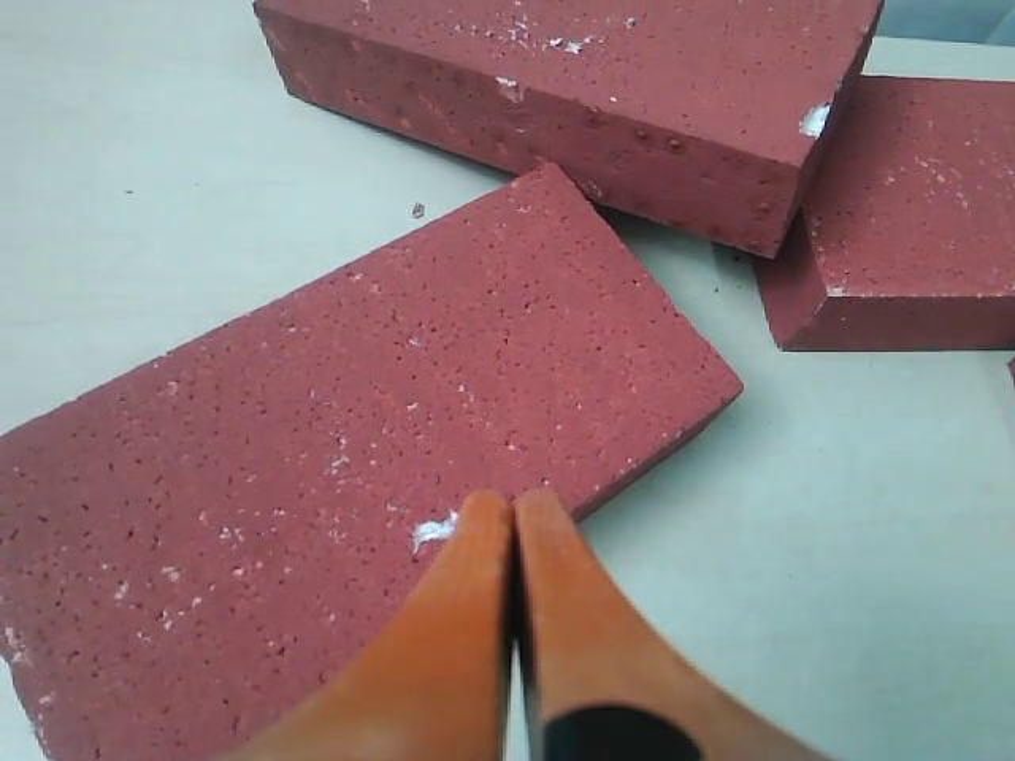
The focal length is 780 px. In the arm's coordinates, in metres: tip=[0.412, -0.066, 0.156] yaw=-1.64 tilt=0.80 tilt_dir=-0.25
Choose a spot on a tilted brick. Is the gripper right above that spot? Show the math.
Tilted brick: pixel (603, 65)
Going straight down, the gripper lands at: (431, 625)
Gap right in the image ~ 0.055 m
Gap up in the image ~ 0.201 m
Image right, in the arm's axes = (cos(yaw), sin(yaw)) = (cos(-1.64), sin(-1.64)) = (-0.069, -0.998)
Image up, in the arm's axes = (-sin(yaw), cos(yaw)) = (0.998, -0.069)
Move = gap right * image right + gap up * image up = 0.055 * (-0.069, -0.998) + 0.201 * (0.998, -0.069) = (0.197, -0.069) m
New position = tip + move = (0.412, -0.066) + (0.197, -0.069) = (0.609, -0.135) m
Distance to move = sqrt(0.197**2 + (-0.069)**2) = 0.209 m
Lined up (within 0.02 m)? 0.209 >= 0.02, so no
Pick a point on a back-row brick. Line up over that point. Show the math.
Back-row brick: pixel (920, 222)
Going straight down, the gripper lands at: (431, 625)
Gap right in the image ~ 0.201 m
Gap up in the image ~ 0.165 m
Image right, in the arm's axes = (cos(yaw), sin(yaw)) = (cos(-1.64), sin(-1.64)) = (-0.069, -0.998)
Image up, in the arm's axes = (-sin(yaw), cos(yaw)) = (0.998, -0.069)
Move = gap right * image right + gap up * image up = 0.201 * (-0.069, -0.998) + 0.165 * (0.998, -0.069) = (0.151, -0.212) m
New position = tip + move = (0.412, -0.066) + (0.151, -0.212) = (0.563, -0.278) m
Distance to move = sqrt(0.151**2 + (-0.212)**2) = 0.260 m
Already lined up (within 0.02 m)? 0.260 >= 0.02, so no
